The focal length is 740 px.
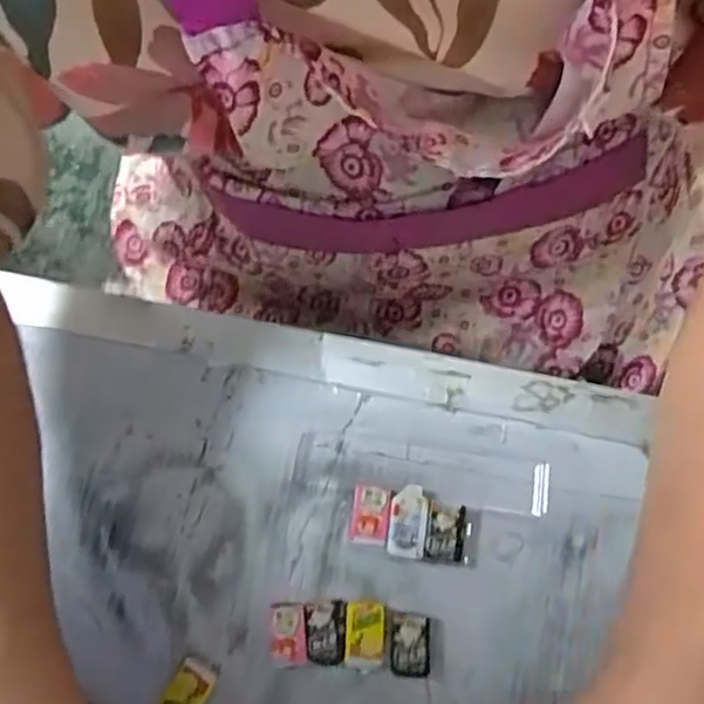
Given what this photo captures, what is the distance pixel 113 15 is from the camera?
0.237 m

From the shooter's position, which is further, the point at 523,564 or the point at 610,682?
the point at 523,564

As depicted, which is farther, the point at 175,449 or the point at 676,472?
the point at 175,449

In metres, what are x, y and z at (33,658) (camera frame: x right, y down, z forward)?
(-0.106, 0.102, 0.247)

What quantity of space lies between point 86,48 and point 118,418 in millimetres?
182

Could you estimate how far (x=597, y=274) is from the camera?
398 millimetres

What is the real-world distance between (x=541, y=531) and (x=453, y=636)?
63 millimetres

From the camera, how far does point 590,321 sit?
413 millimetres

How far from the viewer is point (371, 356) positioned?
369 mm

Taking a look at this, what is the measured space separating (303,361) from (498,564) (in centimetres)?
13.3

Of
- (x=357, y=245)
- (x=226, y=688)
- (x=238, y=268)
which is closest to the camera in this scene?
(x=226, y=688)

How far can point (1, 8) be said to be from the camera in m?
0.220

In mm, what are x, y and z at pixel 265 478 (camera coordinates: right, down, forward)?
(-41, 60, 351)

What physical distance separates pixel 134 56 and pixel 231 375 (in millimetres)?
163

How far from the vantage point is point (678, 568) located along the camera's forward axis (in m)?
0.248

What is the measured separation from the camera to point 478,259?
1.224 feet

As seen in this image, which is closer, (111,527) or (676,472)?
(676,472)

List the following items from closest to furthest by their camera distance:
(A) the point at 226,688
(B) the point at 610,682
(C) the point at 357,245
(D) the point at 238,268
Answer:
(B) the point at 610,682 → (A) the point at 226,688 → (C) the point at 357,245 → (D) the point at 238,268

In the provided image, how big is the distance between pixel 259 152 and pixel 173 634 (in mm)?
212

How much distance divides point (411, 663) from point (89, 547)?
0.155 meters

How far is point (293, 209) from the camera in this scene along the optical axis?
1.186ft

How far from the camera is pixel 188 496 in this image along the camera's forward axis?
0.349 metres

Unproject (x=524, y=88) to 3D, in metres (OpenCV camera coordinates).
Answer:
(0.062, -0.095, 0.268)
